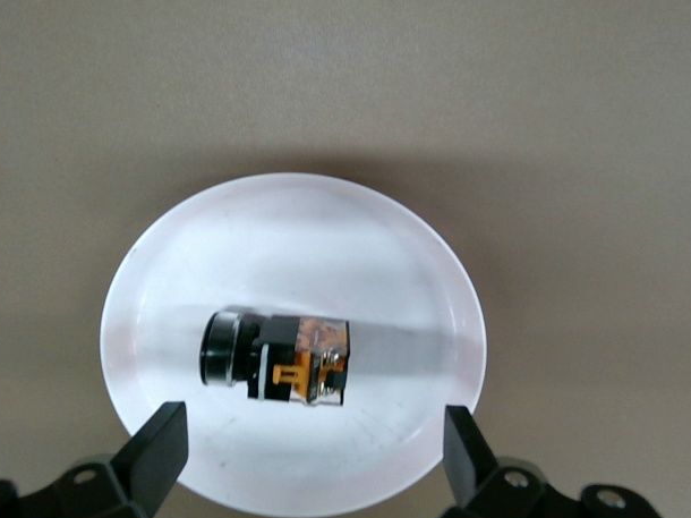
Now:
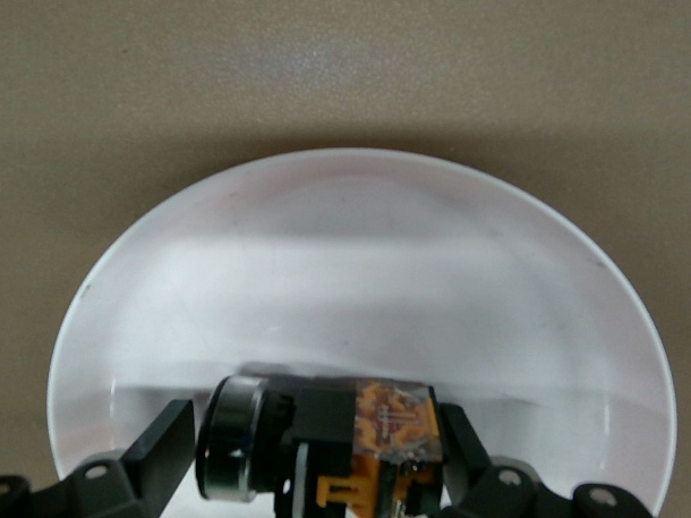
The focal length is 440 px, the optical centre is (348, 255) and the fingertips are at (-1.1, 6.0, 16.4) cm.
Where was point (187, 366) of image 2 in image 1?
[189, 308]
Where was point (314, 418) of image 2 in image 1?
[272, 332]
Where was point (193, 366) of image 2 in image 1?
[193, 308]
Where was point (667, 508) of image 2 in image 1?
[480, 408]
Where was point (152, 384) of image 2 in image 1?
[165, 320]
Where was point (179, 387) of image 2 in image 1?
[183, 322]
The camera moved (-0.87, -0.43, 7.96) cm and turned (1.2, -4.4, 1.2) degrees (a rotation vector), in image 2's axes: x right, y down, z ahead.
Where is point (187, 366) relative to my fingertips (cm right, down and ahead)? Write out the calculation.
In image 1: (189, 308)
Lens distortion: small
Corrected for the turn = (189, 308) rotated by (-1.2, 4.4, -1.2) degrees = (227, 319)
Parallax in y = 319 - 366 = -47 px
Pixels from centre = 319 - 255 = 64 px
Depth = (focal length × move down - pixels from centre × move ahead) / parallax = (440 × (-0.43) - 64 × 7.96) / (-47) = (-189.2 - 509.44) / (-47) = -698.64 / (-47) = 14.9 cm
Right of the camera = (x - centre x) × depth / focal length = (187 - 348) × 14.9 / 440 = -5.5 cm
Down from the camera = (y - centre y) × depth / focal length = (366 - 255) × 14.9 / 440 = 3.8 cm
From the fingertips = (right, down, depth) - fingertips = (-5.5, 3.8, 14.9) - (-1.1, 6.0, 16.4) = (-4.4, -2.2, -1.5) cm
Is that point where the fingertips would close? no
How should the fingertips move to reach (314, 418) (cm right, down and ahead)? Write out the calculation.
In image 1: (272, 332)
Lens distortion: small
Corrected for the turn = (272, 332) rotated by (-1.2, 4.4, -1.2) degrees = (308, 342)
Parallax in y = 342 - 418 = -76 px
Pixels from centre = 342 - 255 = 87 px
Depth = (focal length × move down - pixels from centre × move ahead) / parallax = (440 × (-0.43) - 87 × 7.96) / (-76) = (-189.2 - 692.52) / (-76) = -881.72 / (-76) = 11.6 cm
Right of the camera = (x - centre x) × depth / focal length = (314 - 348) × 11.6 / 440 = -0.9 cm
Down from the camera = (y - centre y) × depth / focal length = (418 - 255) × 11.6 / 440 = 4.3 cm
From the fingertips = (right, down, depth) - fingertips = (-0.9, 4.3, 11.6) - (-1.1, 6.0, 16.4) = (0.2, -1.7, -4.8) cm
Is that point where the fingertips would close? no
